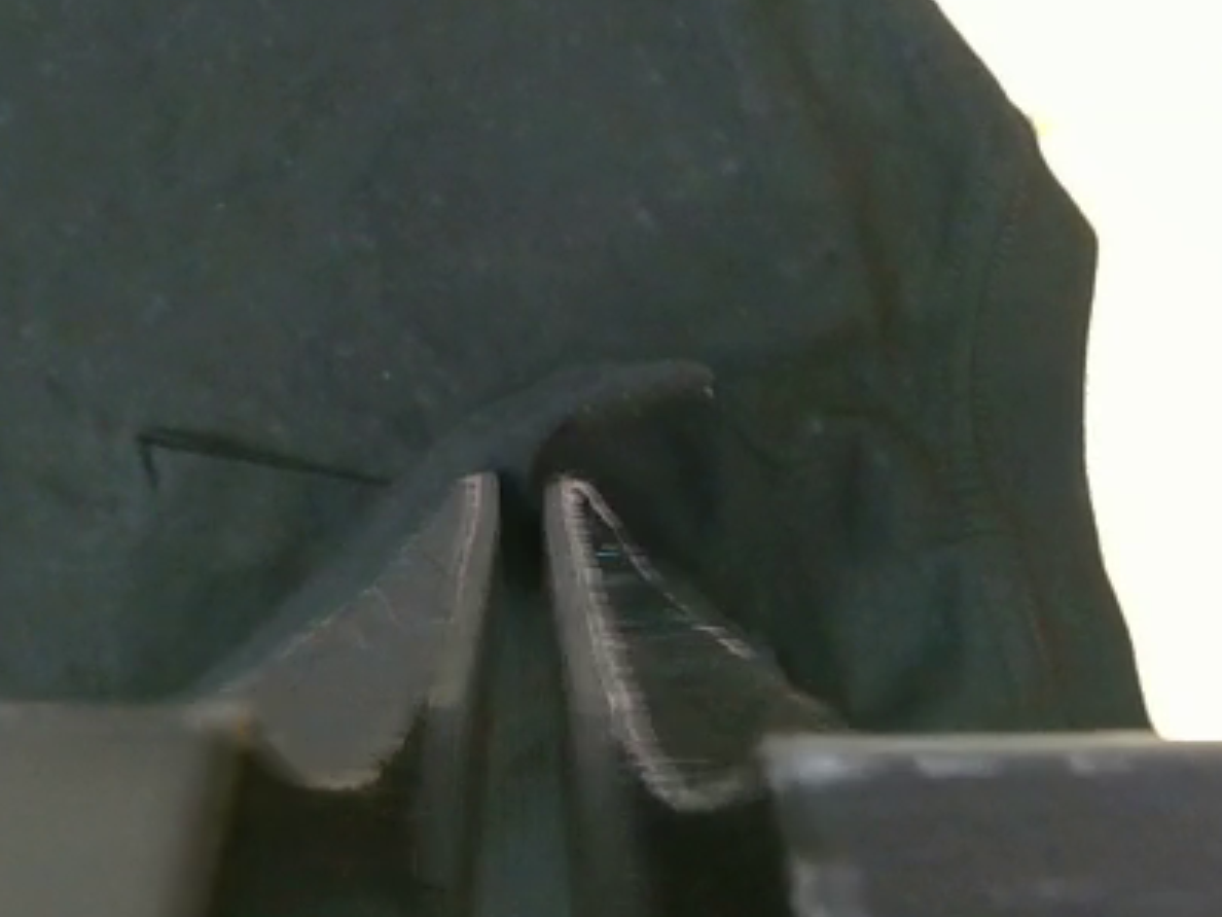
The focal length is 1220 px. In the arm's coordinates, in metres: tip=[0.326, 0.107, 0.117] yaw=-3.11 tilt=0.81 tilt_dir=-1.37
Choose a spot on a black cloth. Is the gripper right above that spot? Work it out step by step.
Black cloth: pixel (128, 66)
Going straight down, the gripper lands at: (606, 414)
Offset right in the image ≈ -0.102 m
Offset up in the image ≈ 0.071 m
Image right, in the arm's axes = (cos(yaw), sin(yaw)) = (cos(-3.11), sin(-3.11)) = (-1.000, -0.032)
Image up, in the arm's axes = (-sin(yaw), cos(yaw)) = (0.032, -1.000)
Move = offset right * image right + offset up * image up = -0.102 * (-1.000, -0.032) + 0.071 * (0.032, -1.000) = (0.104, -0.068) m
Target = tip + move = (0.326, 0.107) + (0.104, -0.068) = (0.430, 0.039) m
Distance to move = sqrt(0.104^2 + (-0.068)^2) = 0.124 m
Lined up (within 0.02 m)? 0.124 >= 0.02, so no
